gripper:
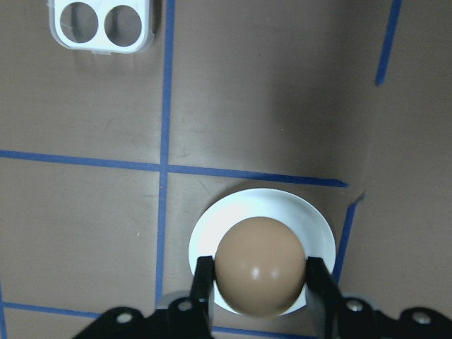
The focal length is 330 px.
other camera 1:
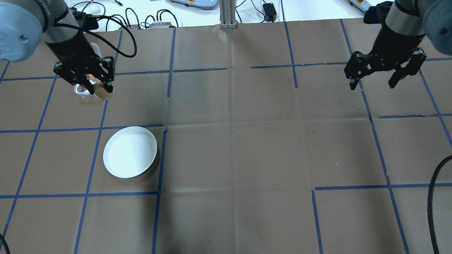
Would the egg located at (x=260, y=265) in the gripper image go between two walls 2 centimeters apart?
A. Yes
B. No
B. No

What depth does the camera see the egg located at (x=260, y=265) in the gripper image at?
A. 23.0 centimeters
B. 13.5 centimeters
B. 13.5 centimeters

